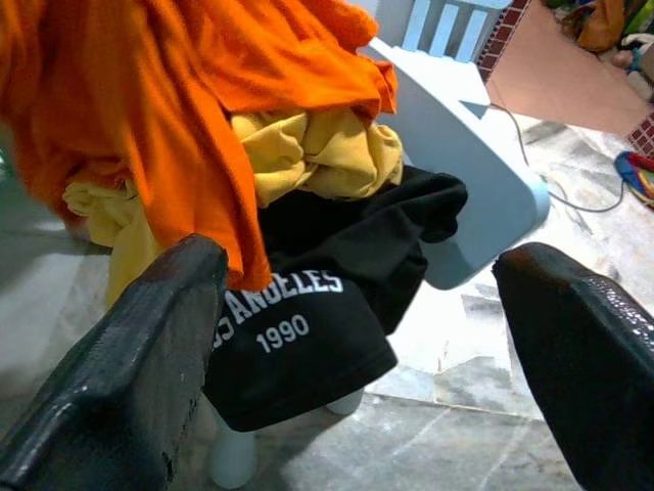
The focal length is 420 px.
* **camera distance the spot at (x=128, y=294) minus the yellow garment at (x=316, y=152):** -25.6 centimetres
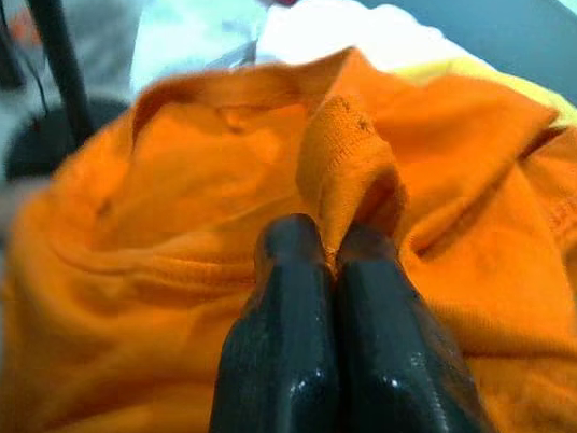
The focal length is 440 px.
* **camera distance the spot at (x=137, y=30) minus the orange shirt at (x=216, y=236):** 88.5 centimetres
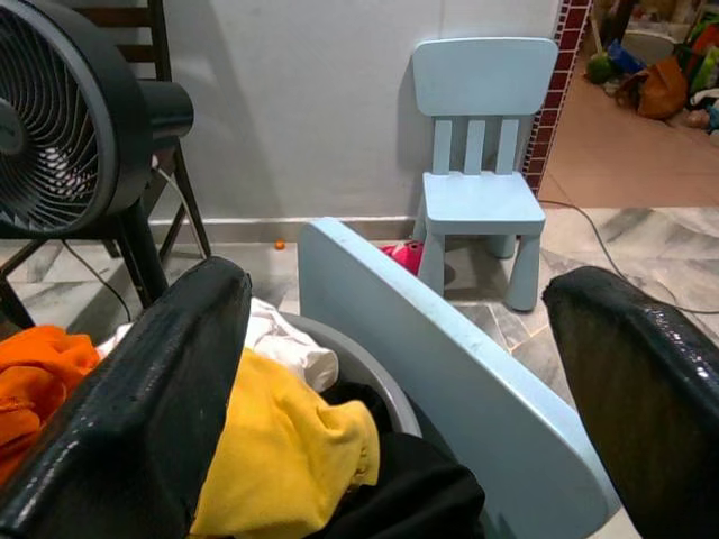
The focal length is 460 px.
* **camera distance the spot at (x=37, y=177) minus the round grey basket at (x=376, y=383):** 15.0 centimetres
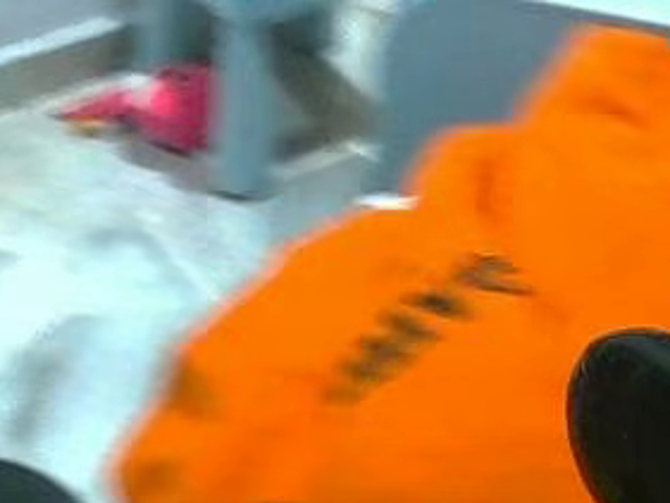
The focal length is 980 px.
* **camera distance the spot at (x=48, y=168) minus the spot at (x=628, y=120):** 96.1 centimetres
